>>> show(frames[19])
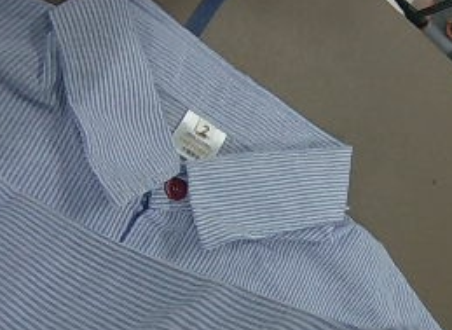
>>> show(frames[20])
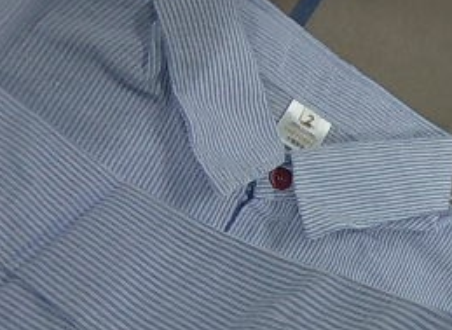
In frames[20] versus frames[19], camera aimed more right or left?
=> Left
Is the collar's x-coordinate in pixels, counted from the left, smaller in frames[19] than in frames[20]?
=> Yes
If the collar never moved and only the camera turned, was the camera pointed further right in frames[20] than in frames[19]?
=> No
